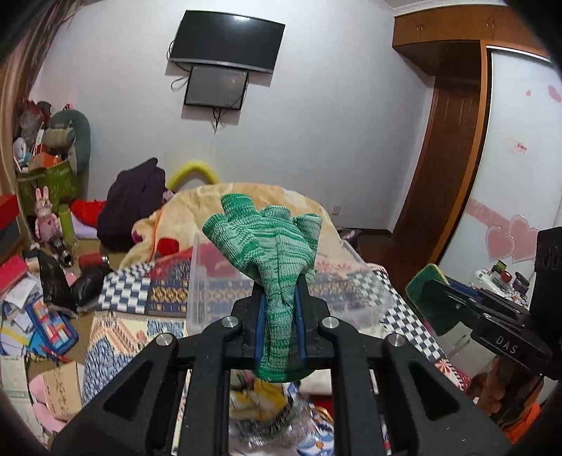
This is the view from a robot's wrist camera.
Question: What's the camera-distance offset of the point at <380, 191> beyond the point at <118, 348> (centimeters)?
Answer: 191.3 cm.

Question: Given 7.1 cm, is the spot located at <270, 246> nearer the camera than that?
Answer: No.

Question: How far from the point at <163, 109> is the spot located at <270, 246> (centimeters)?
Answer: 155.2 cm.

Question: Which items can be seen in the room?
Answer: There are wall-mounted screens, a cloth held by a gripper, a clear plastic bin, a rabbit-shaped toy, a cardboard box, bags, patterned fabrics and a second robot arm.

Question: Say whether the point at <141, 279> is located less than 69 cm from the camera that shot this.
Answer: Yes.

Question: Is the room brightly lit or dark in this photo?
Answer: The room is brightly and fairly evenly lit.

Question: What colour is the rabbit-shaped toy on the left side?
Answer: Pink

